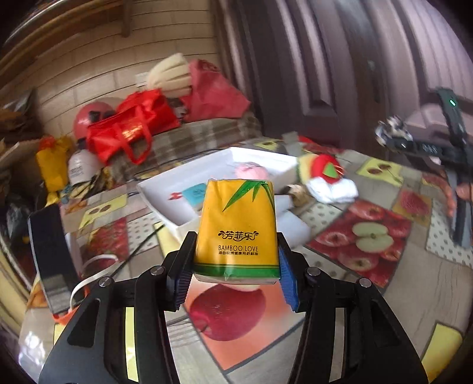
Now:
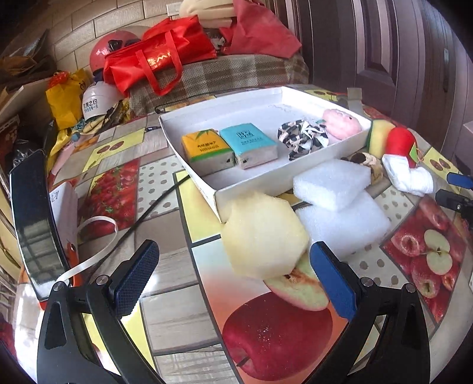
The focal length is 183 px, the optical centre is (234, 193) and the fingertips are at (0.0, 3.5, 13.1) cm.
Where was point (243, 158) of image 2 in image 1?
[197, 207]
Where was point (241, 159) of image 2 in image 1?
[196, 209]
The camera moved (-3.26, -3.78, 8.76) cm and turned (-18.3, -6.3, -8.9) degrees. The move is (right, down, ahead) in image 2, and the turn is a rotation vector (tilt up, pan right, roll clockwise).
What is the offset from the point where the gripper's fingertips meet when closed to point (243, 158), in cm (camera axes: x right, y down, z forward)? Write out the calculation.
Same point in image 1: (197, 207)
Lens distortion: small
Corrected for the turn = (197, 207) rotated by (18.3, 6.3, 8.9) degrees = (220, 144)
Shift in x = 220 − 243 = -23 px
Pixels from centre = 220 − 234 = -14 px
Depth = (focal length × move right − pixels from centre × move ahead) / shift = (183 × (-3.26) − (-14) × 8.76) / (-23) = (-596.58 − (-122.64)) / (-23) = -473.94 / (-23) = 20.6 cm
Right of the camera = (x − centre x) × depth / focal length = (243 − 234) × 20.6 / 183 = 1.0 cm
Down from the camera = (y − centre y) × depth / focal length = (158 − 193) × 20.6 / 183 = -3.9 cm
From the fingertips = (right, down, depth) − fingertips = (1.0, -3.9, 20.6) − (0.0, 3.5, 13.1) = (1.0, -7.4, 7.5) cm
If I closed now, would that point be between the fingertips? no
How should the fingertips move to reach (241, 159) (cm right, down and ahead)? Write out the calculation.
Same point in image 1: (196, 209)
Lens distortion: too large to triangulate
Depth ≈ 19.8 cm
Right of the camera = (x − centre x) × depth / focal length = (241 − 234) × 19.8 / 183 = 0.8 cm
Down from the camera = (y − centre y) × depth / focal length = (159 − 193) × 19.8 / 183 = -3.7 cm
From the fingertips = (right, down, depth) − fingertips = (0.8, -3.7, 19.8) − (0.0, 3.5, 13.1) = (0.8, -7.2, 6.7) cm
If I closed now, would that point be between the fingertips? no
